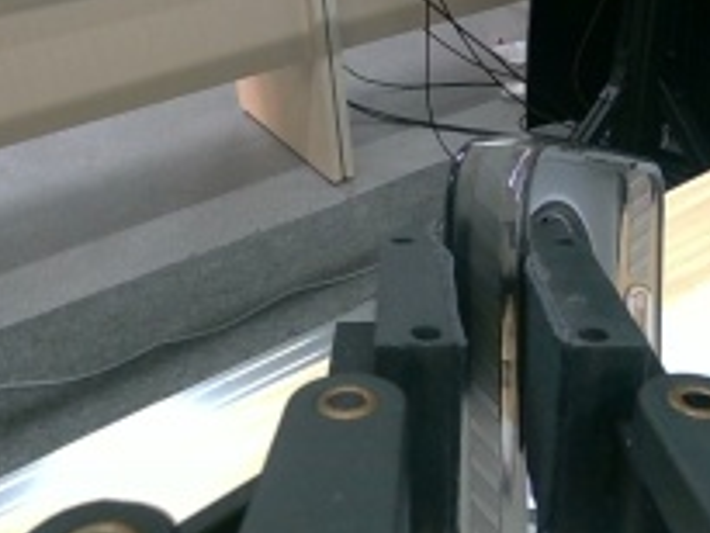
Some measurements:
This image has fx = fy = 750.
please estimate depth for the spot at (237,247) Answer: around 1.66 meters
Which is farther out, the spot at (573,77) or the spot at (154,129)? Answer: the spot at (154,129)
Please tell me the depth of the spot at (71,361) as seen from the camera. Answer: around 1.43 meters
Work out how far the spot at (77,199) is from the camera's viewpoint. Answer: around 1.88 meters
